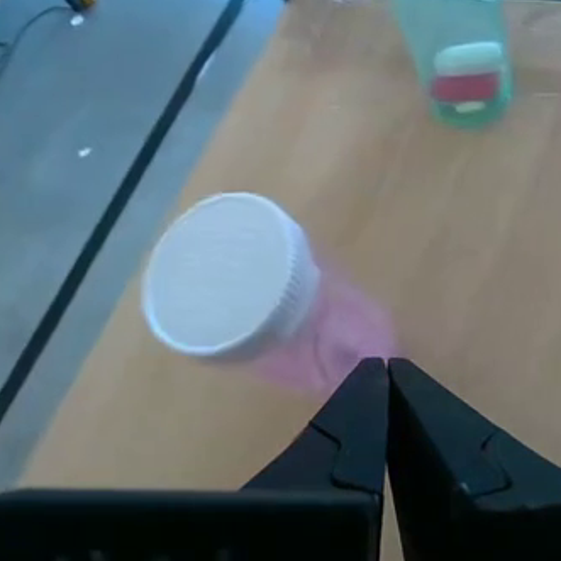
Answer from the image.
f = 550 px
The breadth of the white cap at (231,282) is about 0.029 m.
The range from the camera to the white cap at (231,282) is 0.086 m.
